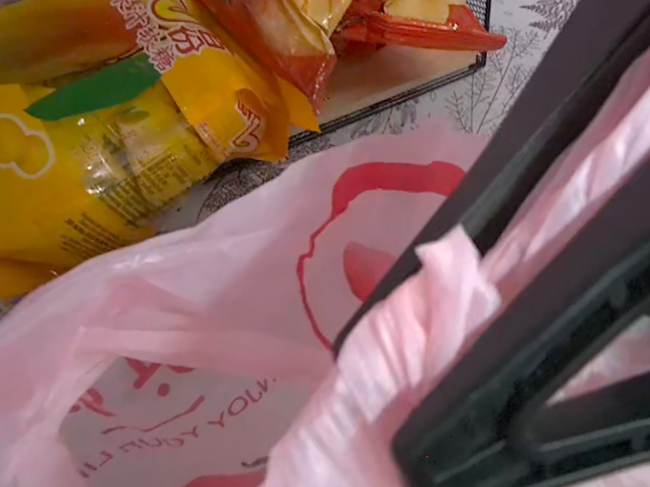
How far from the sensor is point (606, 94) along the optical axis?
91 millimetres

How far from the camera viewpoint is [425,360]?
92 millimetres

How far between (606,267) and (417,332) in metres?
0.028

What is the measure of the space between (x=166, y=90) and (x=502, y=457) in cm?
28.6

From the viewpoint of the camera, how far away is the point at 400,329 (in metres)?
0.092

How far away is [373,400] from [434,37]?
289 mm

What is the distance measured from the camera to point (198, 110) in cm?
33.2

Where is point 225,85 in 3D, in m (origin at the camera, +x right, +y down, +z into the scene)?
(-0.041, -0.068, 0.329)

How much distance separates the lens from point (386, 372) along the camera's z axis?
3.67 inches

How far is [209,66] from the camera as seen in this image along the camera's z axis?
13.05 inches

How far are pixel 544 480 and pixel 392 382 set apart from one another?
0.078ft

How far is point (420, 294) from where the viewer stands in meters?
0.092

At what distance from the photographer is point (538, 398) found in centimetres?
8.0

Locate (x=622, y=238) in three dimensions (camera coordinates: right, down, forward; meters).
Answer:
(0.034, 0.000, 0.073)

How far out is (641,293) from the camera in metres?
0.075

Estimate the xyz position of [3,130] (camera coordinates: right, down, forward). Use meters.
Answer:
(-0.131, -0.049, 0.346)
